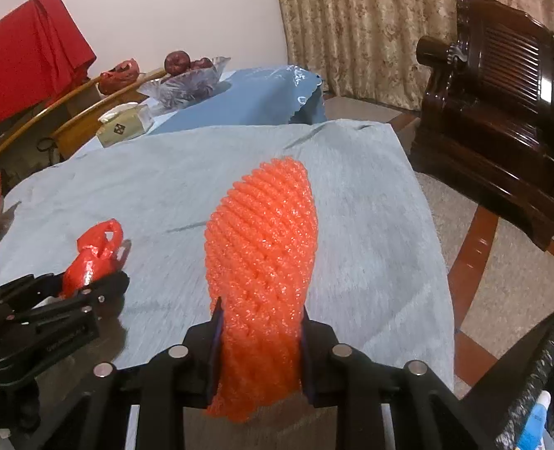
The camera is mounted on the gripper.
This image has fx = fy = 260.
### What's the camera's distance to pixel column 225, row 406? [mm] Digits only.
76

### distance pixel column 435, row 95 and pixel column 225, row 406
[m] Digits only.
1.15

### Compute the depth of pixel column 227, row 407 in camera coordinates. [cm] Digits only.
8

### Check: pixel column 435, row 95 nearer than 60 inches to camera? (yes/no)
Yes

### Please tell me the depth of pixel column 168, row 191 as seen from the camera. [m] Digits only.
0.28

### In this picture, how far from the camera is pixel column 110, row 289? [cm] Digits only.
16

